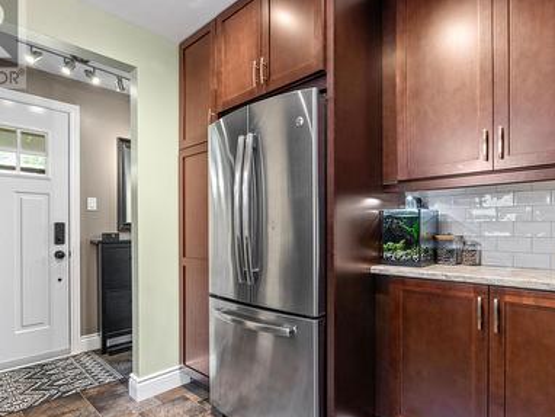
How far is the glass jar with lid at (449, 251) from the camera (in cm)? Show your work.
Endpoints: (449, 234), (449, 264)
Actual span ~ 17.5 cm
Span in the image = 264 - 234 = 30 px
Focal length ~ 340 px
Distance from the camera = focal length * actual span / span in the image = 340 * 17.5 / 30 = 198.3 cm
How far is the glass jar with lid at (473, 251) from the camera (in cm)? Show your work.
Endpoints: (472, 240), (472, 265)
Actual span ~ 14.5 cm
Span in the image = 265 - 240 = 25 px
Distance from the camera = focal length * actual span / span in the image = 340 * 14.5 / 25 = 197.2 cm
